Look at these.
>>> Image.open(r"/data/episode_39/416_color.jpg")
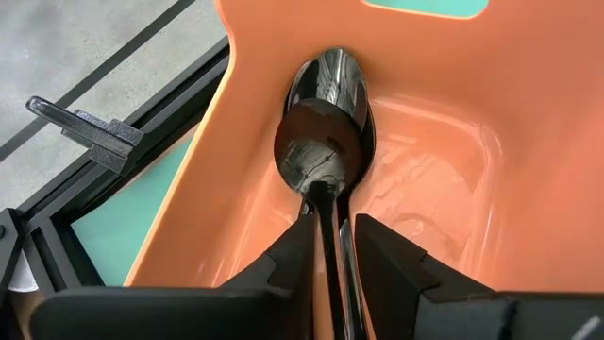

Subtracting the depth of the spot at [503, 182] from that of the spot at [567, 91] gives -0.033 m.
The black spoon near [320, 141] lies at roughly 0.122 m from the camera.
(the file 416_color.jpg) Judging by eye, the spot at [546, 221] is 0.113 m from the camera.
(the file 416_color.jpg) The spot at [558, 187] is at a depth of 0.110 m.
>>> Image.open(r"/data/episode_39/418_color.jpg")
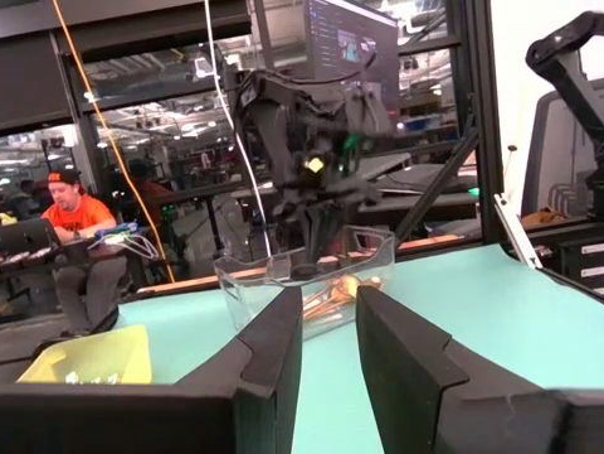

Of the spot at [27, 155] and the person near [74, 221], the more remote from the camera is the spot at [27, 155].
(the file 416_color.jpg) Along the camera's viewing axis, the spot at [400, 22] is 0.128 m out.
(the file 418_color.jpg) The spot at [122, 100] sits 3.094 m from the camera.
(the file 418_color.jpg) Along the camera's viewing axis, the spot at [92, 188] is 3.015 m out.
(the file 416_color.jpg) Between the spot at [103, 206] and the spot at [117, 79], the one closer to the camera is the spot at [103, 206].
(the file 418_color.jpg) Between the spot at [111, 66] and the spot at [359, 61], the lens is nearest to the spot at [359, 61].
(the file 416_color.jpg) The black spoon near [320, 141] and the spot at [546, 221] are 0.089 m apart.
